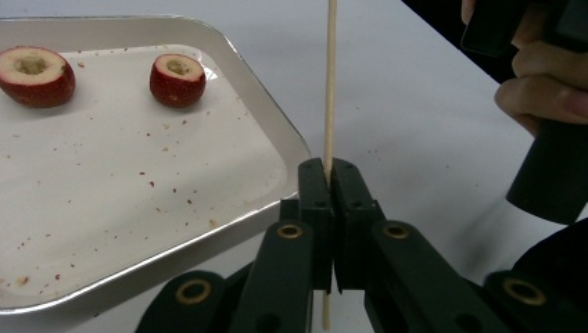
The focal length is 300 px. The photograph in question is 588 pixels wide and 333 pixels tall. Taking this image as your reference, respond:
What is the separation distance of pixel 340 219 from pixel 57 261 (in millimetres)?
112

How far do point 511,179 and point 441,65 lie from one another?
0.511ft

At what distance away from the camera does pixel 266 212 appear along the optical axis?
6.28 inches

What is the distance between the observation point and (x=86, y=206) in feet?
0.425

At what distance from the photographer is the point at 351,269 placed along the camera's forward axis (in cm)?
7.6

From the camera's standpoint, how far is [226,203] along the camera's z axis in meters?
0.153

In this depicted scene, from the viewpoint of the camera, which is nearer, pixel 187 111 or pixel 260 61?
pixel 187 111

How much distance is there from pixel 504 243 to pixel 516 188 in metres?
0.113

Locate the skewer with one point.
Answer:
[330,83]

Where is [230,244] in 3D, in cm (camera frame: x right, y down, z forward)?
(-3.0, 3.7, 14.4)

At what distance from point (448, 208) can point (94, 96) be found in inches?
9.10

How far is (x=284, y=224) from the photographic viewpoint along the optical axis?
0.073m

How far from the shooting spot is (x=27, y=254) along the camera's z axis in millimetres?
113

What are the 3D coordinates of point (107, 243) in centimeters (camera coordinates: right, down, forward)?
(-7.8, 3.2, 12.4)

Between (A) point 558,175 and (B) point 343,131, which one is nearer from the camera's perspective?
(A) point 558,175

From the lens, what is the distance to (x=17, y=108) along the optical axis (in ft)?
0.473

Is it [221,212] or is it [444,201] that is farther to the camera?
[444,201]

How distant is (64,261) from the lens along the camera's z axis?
11.6 cm
